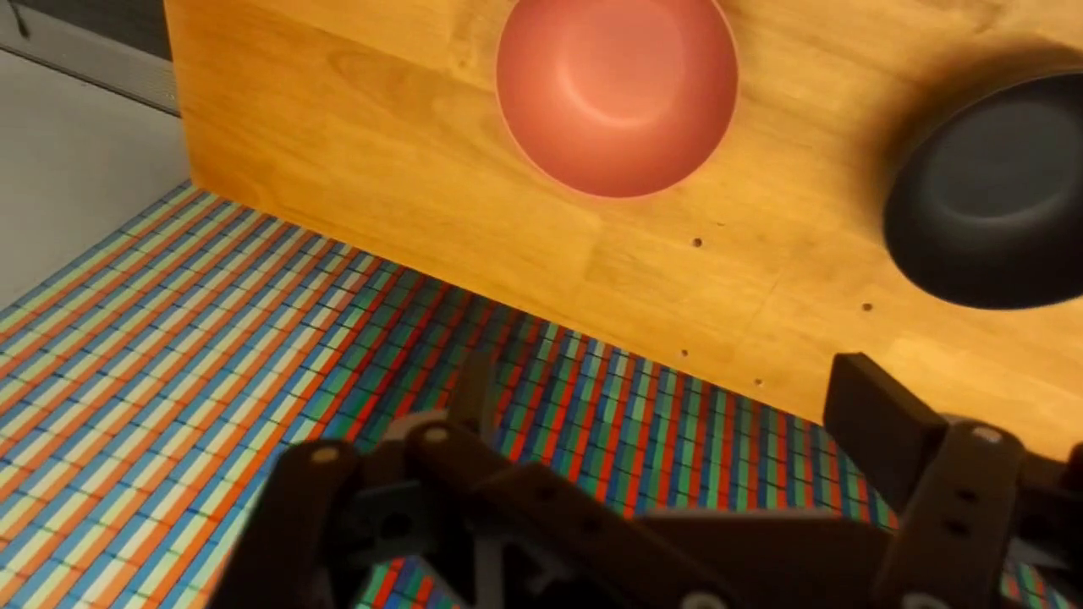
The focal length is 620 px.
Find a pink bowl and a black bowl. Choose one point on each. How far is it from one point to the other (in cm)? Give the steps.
Pink bowl: pixel (614, 66), depth ≈ 49.5 cm
Black bowl: pixel (983, 212), depth ≈ 47.4 cm
Offset in the image plane ≈ 30.4 cm
Depth offset = 49.5 - 47.4 = 2.1 cm
Distance = sqrt(offset in the image plane^2 + depth offset^2) = sqrt(30.4^2 + 2.1^2) = 30.5 cm
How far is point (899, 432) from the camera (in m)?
0.128
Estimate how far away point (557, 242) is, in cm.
60.6
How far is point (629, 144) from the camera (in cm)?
52.7
